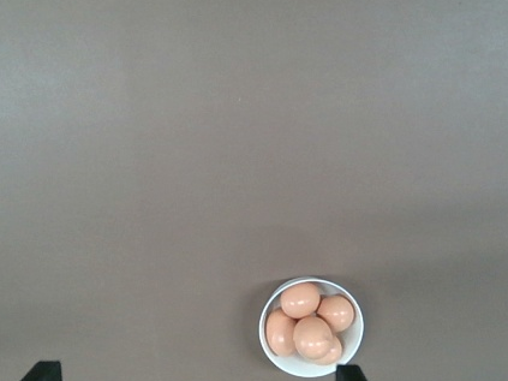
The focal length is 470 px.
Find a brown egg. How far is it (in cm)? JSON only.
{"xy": [335, 310], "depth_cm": 52.4}
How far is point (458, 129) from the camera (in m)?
0.530
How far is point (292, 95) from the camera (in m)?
0.525
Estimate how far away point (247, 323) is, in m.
0.574
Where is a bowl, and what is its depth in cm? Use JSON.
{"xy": [296, 364], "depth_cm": 53.8}
